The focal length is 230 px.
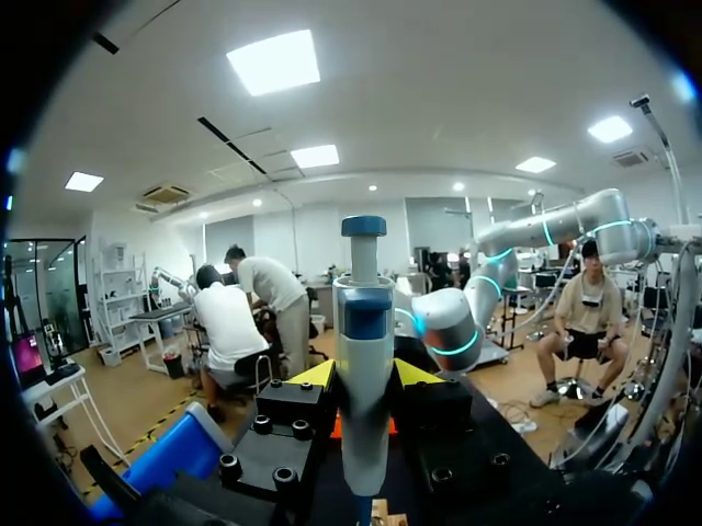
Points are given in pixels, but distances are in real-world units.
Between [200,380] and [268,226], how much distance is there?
4057 mm

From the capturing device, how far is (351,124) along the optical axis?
2173 mm

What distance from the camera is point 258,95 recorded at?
1382mm

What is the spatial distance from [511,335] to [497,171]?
10.246ft

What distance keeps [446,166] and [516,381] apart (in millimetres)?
3462

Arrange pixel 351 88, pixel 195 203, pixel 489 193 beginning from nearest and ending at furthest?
pixel 351 88
pixel 195 203
pixel 489 193

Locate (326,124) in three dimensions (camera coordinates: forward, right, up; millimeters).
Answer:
(2106, -382, 1601)

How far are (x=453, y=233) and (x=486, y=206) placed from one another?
4.342ft

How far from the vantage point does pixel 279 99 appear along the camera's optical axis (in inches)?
59.33

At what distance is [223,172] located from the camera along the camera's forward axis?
8.938 ft

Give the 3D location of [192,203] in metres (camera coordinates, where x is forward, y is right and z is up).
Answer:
(3.442, -3.239, 1.349)

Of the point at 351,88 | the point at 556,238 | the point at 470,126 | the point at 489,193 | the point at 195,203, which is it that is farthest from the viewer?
the point at 489,193

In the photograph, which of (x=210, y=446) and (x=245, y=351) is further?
(x=245, y=351)

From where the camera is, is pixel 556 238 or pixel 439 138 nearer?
pixel 556 238

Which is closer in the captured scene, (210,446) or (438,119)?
(210,446)

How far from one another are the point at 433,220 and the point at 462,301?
5.426m

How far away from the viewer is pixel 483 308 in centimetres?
49.5

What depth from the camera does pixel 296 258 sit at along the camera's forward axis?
527.4cm

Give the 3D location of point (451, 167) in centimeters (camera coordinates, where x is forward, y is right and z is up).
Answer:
(357.2, 156.5, 187.1)

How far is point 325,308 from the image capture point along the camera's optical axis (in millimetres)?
3885

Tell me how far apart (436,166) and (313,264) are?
11.065 ft

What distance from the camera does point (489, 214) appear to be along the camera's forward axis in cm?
543.5

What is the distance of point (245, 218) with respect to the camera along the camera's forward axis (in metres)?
5.211
